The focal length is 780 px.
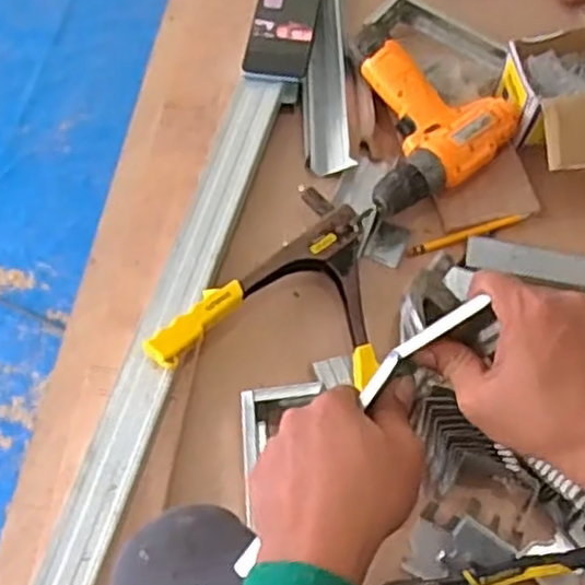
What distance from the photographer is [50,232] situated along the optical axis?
1.66 metres

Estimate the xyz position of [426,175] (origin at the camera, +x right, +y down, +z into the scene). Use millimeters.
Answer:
(138, -120, 801)

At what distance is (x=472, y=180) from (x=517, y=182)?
0.05 meters

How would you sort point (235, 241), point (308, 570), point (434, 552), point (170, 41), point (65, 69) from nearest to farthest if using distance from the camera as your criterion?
point (308, 570) < point (434, 552) < point (235, 241) < point (170, 41) < point (65, 69)

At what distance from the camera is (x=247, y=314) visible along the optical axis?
0.78 m

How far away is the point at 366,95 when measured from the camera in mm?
879

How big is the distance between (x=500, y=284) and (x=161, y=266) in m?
0.42

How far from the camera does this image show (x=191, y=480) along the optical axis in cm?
69.1

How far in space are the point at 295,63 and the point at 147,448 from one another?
46.4cm

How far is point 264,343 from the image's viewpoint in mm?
766

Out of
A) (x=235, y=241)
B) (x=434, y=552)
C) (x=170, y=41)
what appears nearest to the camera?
(x=434, y=552)

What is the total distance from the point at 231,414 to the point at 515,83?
0.47 meters

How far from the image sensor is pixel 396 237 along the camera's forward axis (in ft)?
2.73

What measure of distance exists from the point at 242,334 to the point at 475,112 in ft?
1.12

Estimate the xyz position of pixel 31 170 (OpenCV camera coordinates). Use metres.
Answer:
(-0.573, -0.268, 1.718)

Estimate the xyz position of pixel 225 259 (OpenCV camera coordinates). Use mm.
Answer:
(-69, -34, 807)

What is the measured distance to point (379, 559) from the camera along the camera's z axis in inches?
26.49

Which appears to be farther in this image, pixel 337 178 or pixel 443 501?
pixel 337 178

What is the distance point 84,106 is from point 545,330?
1.58m

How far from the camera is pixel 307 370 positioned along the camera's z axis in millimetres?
756

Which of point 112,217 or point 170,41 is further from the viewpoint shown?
point 170,41

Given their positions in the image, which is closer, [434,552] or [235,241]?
[434,552]

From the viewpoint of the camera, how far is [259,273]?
0.75m
